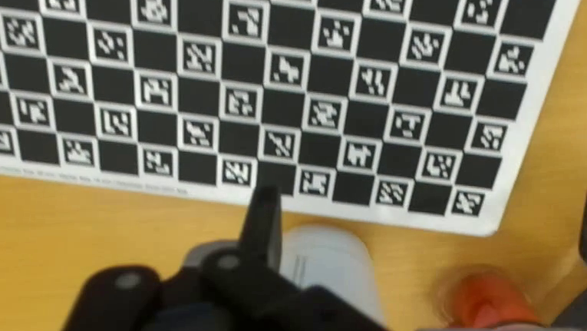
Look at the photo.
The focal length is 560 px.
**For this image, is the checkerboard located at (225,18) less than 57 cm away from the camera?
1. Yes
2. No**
1.

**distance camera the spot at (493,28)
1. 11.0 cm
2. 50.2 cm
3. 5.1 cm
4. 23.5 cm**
4.

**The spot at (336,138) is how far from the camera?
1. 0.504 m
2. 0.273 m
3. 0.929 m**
2.

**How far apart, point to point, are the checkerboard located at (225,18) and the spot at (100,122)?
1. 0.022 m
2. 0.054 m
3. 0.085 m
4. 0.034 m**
3.

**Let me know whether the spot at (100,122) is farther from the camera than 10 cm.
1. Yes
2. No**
1.

